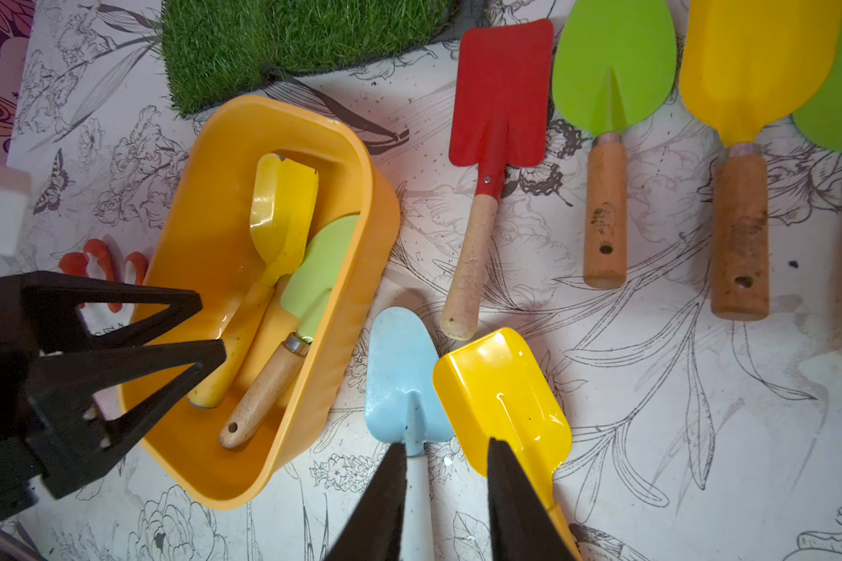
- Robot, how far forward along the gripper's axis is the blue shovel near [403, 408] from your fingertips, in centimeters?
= 10.6
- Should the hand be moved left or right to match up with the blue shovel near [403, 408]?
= left
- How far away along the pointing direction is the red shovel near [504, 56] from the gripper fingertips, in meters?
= 0.199
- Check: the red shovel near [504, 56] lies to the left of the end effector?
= no
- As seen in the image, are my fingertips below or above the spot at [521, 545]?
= above
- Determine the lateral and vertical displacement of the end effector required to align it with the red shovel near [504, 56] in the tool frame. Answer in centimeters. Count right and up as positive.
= [3.7, 11.8]
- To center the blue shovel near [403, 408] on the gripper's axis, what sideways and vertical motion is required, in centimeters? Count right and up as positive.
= [-3.3, -9.4]
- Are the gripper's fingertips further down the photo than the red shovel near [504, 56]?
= yes
